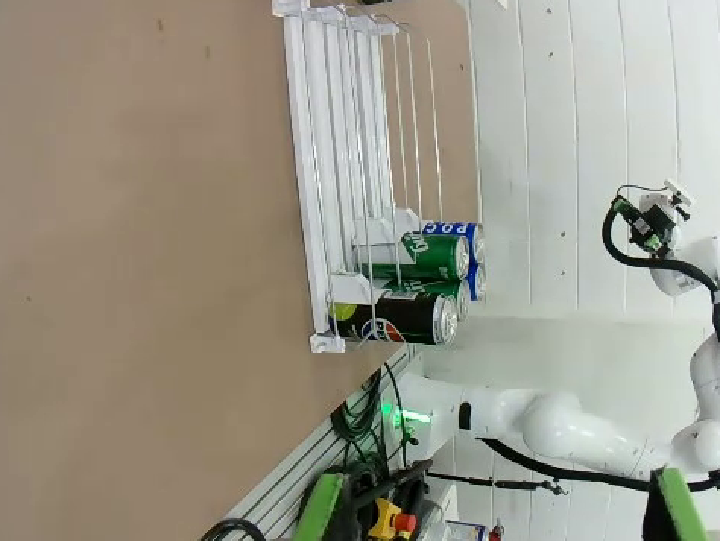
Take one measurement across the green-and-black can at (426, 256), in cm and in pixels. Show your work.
True span ≈ 13.2 cm
Opposite edges: (357, 255), (468, 257)
Span in pixels = √((468 − 357)² + (257 − 255)²) = 111 px
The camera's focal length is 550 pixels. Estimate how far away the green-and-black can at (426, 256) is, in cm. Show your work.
Distance from the camera = focal length × true span / span in pixels = 550 × 13.2 / 111 = 65.4 cm
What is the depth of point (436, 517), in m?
1.273
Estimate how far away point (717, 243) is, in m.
1.027
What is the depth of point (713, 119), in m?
1.689
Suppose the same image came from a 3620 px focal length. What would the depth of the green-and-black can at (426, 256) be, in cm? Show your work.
Distance from the camera = focal length × true span / span in pixels = 3620 × 13.2 / 111 = 430.5 cm
